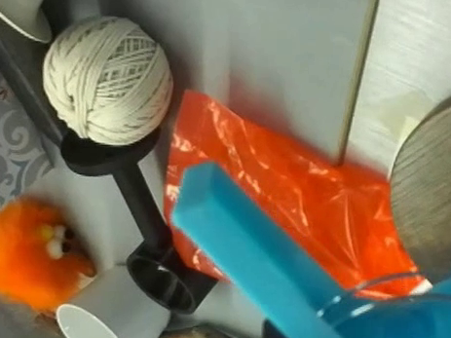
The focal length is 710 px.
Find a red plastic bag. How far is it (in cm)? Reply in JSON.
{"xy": [321, 198], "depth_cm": 44.9}
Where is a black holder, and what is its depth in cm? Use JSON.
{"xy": [170, 281], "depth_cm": 59.3}
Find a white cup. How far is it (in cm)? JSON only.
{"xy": [114, 321], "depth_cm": 63.5}
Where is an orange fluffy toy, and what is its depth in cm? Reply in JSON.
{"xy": [31, 268], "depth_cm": 67.5}
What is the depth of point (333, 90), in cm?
40.3
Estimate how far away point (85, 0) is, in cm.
46.7
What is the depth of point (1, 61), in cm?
49.3
